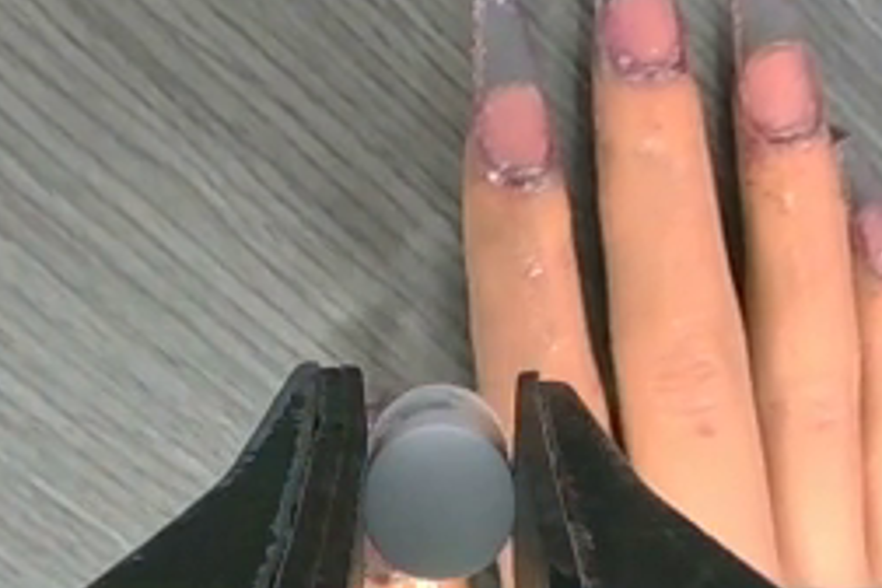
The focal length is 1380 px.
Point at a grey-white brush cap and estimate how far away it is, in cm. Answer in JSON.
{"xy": [439, 470], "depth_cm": 14.3}
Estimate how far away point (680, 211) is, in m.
0.176
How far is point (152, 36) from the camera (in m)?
0.176
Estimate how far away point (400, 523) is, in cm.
14.3
